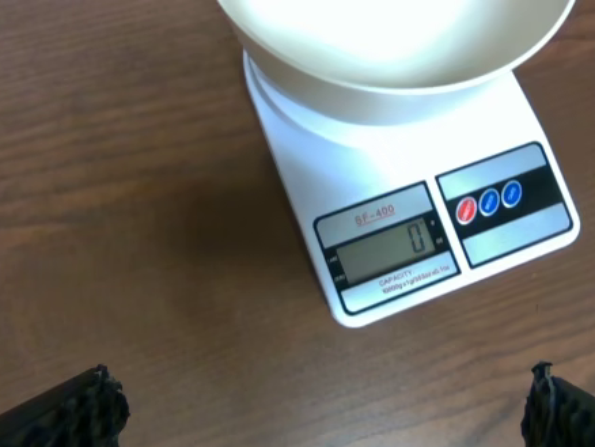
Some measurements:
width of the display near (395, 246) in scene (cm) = 2.0
